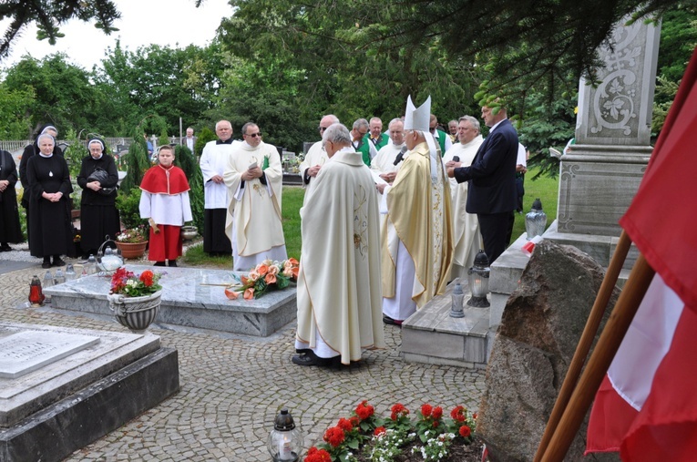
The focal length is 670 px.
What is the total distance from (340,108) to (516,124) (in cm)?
1453

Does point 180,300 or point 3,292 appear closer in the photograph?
point 180,300

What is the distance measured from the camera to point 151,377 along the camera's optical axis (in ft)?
16.4

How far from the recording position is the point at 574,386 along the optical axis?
5.70ft

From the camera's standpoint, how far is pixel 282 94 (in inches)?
1196

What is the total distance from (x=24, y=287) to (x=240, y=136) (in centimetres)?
2217

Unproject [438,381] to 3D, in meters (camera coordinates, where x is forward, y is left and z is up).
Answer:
(5.51, -0.74, -1.24)

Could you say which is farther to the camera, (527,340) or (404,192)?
(404,192)

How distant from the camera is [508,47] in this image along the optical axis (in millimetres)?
2963

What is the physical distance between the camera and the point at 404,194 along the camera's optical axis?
6.95m

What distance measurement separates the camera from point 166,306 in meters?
7.19

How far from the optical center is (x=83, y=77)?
32.4 metres

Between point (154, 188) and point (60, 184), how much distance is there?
1622 millimetres

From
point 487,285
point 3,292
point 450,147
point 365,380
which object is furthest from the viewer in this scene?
point 450,147

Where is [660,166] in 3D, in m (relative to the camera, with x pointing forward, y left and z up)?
(1.27, -0.59, 0.12)

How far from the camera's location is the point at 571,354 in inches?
121

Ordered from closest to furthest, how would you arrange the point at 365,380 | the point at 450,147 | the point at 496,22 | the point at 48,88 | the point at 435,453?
the point at 496,22, the point at 435,453, the point at 365,380, the point at 450,147, the point at 48,88

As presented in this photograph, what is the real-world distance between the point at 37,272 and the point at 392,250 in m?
5.74

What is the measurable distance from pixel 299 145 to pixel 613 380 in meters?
29.4

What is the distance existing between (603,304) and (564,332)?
5.10 feet

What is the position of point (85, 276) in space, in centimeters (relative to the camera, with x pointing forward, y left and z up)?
(836, 330, -57)

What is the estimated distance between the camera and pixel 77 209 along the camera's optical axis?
13602 millimetres

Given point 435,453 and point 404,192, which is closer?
point 435,453
